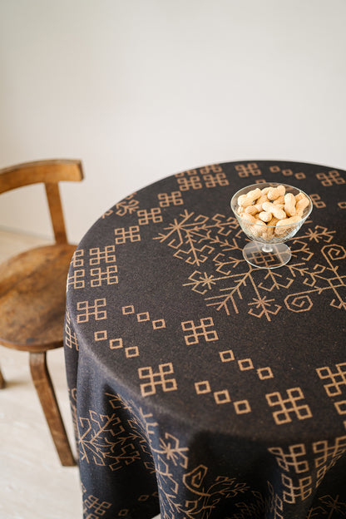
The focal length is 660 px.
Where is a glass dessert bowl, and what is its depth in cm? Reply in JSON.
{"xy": [269, 220], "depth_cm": 88.7}
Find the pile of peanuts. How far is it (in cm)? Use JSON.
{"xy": [271, 210], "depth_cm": 88.8}
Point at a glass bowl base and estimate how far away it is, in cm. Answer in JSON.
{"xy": [266, 254], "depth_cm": 94.9}
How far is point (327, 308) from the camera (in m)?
0.866
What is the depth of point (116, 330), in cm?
85.7
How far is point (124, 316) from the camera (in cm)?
87.4
